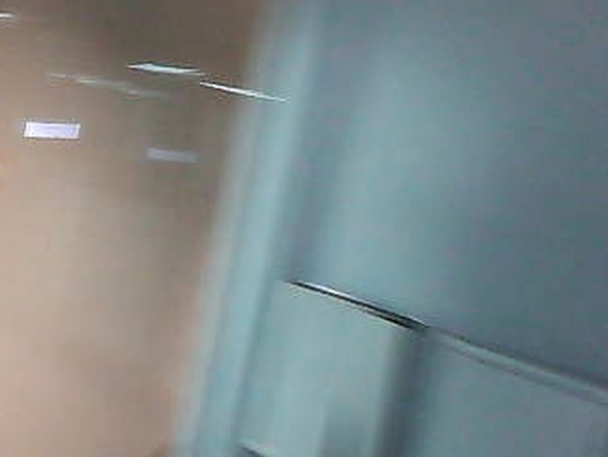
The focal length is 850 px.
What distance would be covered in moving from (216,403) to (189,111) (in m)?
2.08

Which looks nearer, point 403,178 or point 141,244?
point 403,178

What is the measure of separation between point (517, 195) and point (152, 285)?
2140 millimetres

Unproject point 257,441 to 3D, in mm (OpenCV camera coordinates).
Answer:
(-22, 102, 412)

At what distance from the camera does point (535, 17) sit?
0.34m

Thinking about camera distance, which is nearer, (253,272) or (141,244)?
(253,272)

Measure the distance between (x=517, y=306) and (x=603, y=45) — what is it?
0.341ft

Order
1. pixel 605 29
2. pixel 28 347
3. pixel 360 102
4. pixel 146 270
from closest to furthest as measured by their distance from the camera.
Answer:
pixel 605 29
pixel 360 102
pixel 28 347
pixel 146 270

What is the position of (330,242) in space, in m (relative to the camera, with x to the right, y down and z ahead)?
(0.012, 0.007, 0.404)

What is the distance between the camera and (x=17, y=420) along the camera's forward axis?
194.4 centimetres

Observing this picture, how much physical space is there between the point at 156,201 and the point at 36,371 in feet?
1.93

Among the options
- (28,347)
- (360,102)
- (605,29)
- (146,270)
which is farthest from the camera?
(146,270)

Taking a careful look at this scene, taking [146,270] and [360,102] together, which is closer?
[360,102]

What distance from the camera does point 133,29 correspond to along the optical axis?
2143 millimetres

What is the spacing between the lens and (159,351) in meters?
2.51

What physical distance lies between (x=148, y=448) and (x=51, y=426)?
0.52 m

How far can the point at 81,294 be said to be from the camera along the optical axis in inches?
82.87

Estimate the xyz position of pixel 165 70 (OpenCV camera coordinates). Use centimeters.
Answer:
(-37.1, -42.6, 230.6)

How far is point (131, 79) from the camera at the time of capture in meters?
2.17

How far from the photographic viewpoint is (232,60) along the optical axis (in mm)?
2636

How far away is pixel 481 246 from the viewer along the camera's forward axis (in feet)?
1.12

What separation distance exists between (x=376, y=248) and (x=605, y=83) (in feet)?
0.40

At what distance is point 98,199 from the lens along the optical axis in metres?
2.10
